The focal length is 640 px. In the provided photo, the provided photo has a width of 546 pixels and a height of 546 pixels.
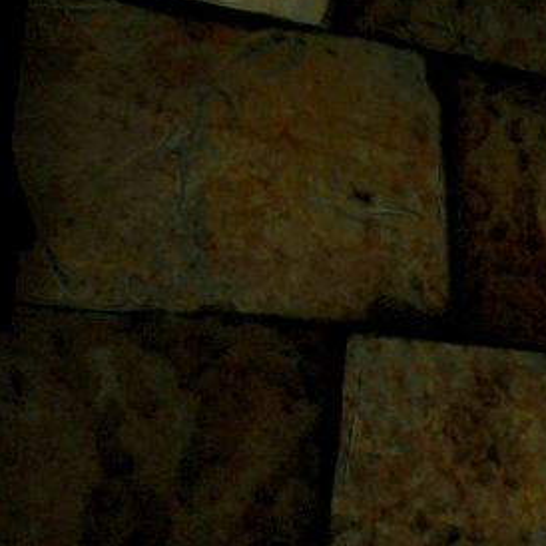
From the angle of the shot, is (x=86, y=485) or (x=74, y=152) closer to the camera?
(x=86, y=485)

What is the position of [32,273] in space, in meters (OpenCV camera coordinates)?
(-0.43, 0.01, 1.14)

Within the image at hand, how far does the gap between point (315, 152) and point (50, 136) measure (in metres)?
0.51

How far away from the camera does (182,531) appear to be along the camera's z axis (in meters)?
1.07

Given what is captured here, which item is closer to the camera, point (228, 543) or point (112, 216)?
point (228, 543)

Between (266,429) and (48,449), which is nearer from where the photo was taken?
(48,449)

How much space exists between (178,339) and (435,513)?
0.60m

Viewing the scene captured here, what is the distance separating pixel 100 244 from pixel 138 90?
12.6 inches

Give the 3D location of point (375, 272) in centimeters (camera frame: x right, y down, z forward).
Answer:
(21, 0, 131)

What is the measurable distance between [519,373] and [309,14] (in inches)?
34.7

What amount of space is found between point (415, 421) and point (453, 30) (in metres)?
0.90

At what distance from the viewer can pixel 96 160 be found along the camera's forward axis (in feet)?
4.05

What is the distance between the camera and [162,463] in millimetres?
1098

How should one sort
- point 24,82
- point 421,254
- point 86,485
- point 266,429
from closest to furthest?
1. point 86,485
2. point 266,429
3. point 24,82
4. point 421,254

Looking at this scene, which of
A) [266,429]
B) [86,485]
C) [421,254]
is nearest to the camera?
[86,485]

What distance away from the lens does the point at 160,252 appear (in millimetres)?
1211

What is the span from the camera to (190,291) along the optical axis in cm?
120

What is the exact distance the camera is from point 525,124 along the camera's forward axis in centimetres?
151

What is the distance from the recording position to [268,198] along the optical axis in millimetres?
1297

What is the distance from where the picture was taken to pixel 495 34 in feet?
5.11

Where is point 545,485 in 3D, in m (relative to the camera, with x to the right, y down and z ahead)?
(0.56, 0.44, 1.26)

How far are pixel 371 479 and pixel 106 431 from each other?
19.8 inches

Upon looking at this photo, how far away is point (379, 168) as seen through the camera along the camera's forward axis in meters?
1.38
